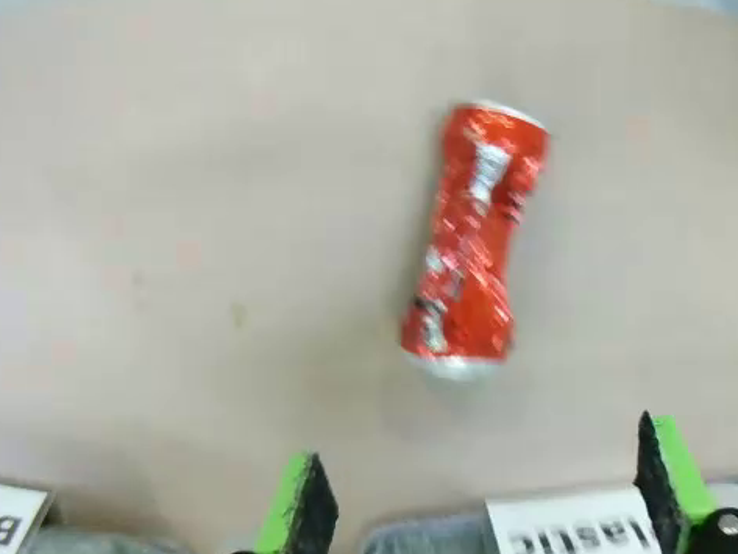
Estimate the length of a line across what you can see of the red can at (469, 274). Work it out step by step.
Actual span ~ 12.7 cm
Edge pixels: (448, 376), (504, 107)
Apparent span = sqrt((504 - 448)**2 + (376 - 107)**2) = 275 px
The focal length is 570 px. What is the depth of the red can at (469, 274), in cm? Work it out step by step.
Distance = focal length * actual span / apparent span = 570 * 12.7 / 275 = 26.3 cm
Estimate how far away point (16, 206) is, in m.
0.25
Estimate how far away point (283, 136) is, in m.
0.28
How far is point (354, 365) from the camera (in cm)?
29.3
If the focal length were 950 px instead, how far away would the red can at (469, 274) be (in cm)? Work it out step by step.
Distance = focal length * actual span / apparent span = 950 * 12.7 / 275 = 43.9 cm
